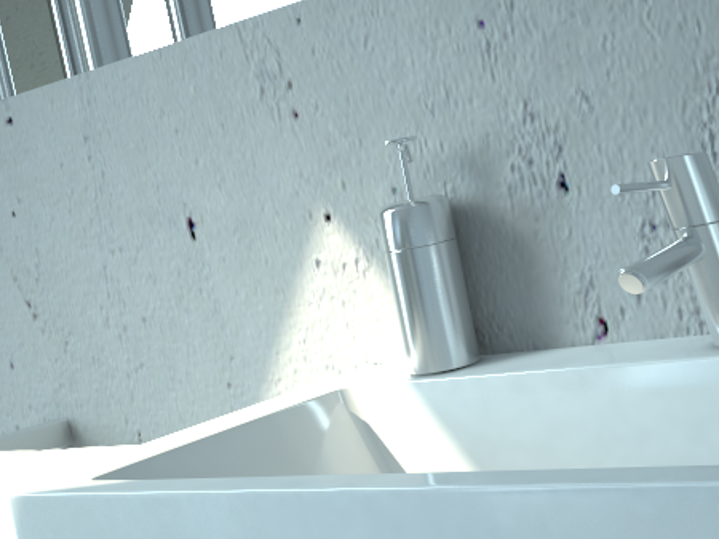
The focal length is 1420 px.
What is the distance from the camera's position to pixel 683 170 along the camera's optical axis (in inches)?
37.2

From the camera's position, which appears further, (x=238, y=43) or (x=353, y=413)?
(x=238, y=43)

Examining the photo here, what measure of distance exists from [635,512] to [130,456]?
50 cm

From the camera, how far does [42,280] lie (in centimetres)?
159

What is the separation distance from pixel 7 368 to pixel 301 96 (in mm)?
588

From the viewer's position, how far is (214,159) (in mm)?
1379

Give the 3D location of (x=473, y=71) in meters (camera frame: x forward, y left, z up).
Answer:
(1.16, -0.09, 0.16)

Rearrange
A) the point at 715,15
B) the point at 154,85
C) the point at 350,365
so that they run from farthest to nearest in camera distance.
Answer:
the point at 154,85 > the point at 350,365 > the point at 715,15

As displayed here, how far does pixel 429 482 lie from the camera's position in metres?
0.75

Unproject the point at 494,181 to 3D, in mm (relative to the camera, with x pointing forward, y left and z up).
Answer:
(1168, -111, 72)

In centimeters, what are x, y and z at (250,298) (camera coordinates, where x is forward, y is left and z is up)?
(138, 11, -3)

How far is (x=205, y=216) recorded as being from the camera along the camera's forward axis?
4.60 ft

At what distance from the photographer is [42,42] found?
1.71 metres

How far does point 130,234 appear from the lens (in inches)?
58.3

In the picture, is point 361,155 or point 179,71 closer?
point 361,155

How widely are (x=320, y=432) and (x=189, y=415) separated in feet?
1.09

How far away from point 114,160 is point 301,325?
29 cm

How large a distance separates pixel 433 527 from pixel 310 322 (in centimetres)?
60

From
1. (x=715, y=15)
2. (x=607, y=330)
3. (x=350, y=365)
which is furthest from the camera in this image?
(x=350, y=365)

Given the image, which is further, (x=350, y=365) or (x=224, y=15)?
(x=224, y=15)

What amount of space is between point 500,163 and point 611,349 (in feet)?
0.60

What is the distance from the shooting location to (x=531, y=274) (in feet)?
3.81

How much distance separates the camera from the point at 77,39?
1.67 m
